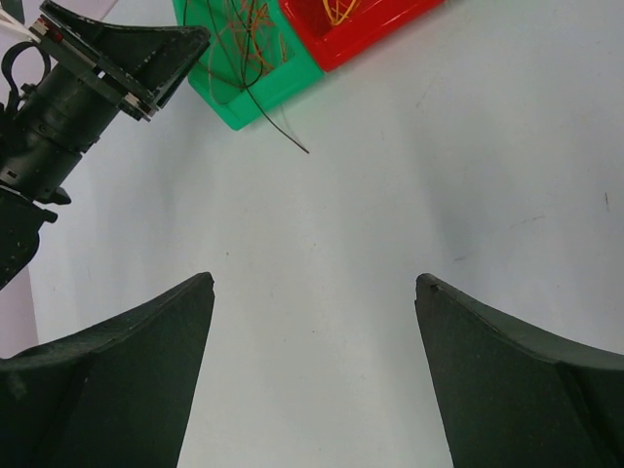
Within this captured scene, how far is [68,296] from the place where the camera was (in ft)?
2.256

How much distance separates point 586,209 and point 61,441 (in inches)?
12.09

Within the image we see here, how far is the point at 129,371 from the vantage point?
0.270 ft

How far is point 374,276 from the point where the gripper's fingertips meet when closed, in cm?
20.9

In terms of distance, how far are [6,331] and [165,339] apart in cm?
88.9

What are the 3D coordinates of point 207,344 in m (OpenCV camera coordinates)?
(-0.138, 0.136, 0.480)

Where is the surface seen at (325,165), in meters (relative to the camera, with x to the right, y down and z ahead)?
(0.009, -0.071, 0.380)

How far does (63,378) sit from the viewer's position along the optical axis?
6.2 cm

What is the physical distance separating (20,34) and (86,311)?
477mm

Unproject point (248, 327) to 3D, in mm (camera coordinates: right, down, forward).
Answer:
(-79, 104, 440)

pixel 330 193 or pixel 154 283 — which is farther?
pixel 154 283

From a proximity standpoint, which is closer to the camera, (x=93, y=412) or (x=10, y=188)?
(x=93, y=412)

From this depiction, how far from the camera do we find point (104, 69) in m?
0.299

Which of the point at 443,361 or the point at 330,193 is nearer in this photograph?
the point at 443,361

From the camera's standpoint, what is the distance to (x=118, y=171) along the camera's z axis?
0.592 meters

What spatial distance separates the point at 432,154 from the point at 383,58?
4.01 inches

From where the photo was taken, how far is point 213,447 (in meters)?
0.477

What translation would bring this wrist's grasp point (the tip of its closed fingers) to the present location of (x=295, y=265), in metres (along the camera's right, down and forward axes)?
(-0.020, 0.014, 0.251)

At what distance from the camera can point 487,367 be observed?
0.283 ft

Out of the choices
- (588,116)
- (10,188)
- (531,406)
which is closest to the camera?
(531,406)

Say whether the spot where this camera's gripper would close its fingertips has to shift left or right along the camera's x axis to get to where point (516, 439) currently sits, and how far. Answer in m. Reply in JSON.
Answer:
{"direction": "right", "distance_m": 0.041}

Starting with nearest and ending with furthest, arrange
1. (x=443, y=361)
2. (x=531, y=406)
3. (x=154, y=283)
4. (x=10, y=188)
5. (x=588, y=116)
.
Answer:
1. (x=531, y=406)
2. (x=443, y=361)
3. (x=588, y=116)
4. (x=10, y=188)
5. (x=154, y=283)

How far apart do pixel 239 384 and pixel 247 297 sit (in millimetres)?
105

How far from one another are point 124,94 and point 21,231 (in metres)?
0.140

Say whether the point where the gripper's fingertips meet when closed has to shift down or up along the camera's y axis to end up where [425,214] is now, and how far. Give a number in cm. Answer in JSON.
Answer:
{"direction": "up", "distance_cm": 3.5}

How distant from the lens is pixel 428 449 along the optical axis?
32.3cm

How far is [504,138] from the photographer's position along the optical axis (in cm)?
28.9
